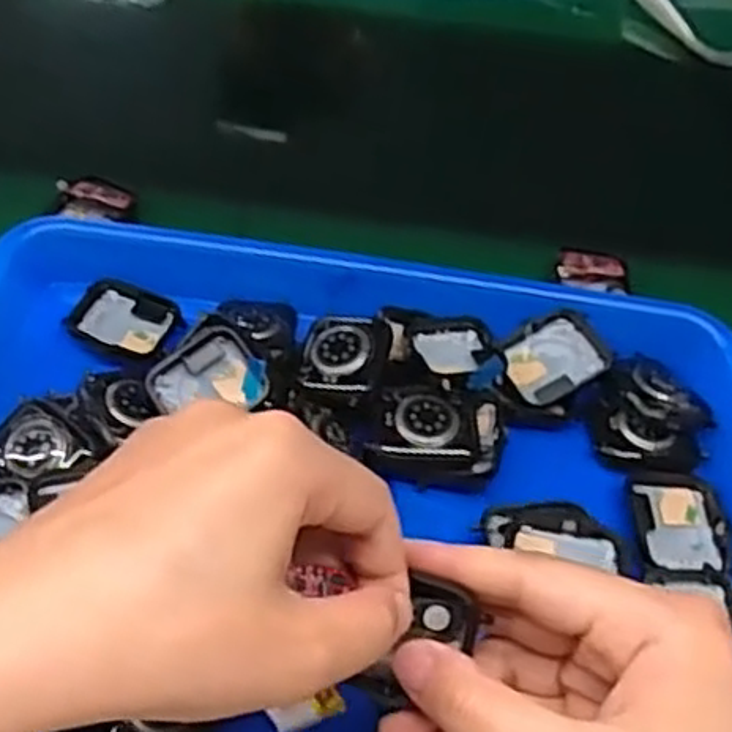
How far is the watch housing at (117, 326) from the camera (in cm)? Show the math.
Opposite edges: (80, 299), (167, 342)
Actual size: about 4.2 cm
Apparent size = sqrt((167 - 80)^2 + (342 - 299)^2) = 97 px
Focal length: about 960 px
Depth = focal length * actual size / apparent size = 960 * 4.2 / 97 = 41.6 cm
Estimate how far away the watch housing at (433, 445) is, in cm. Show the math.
Opposite edges: (365, 438), (505, 438)
Actual size: about 5.5 cm
Apparent size = 505 - 365 = 140 px
Depth = focal length * actual size / apparent size = 960 * 5.5 / 140 = 37.7 cm
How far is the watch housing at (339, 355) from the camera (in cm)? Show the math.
Opposite edges: (301, 355), (387, 355)
Actual size: about 3.5 cm
Apparent size = 387 - 301 = 86 px
Depth = focal length * actual size / apparent size = 960 * 3.5 / 86 = 39.1 cm
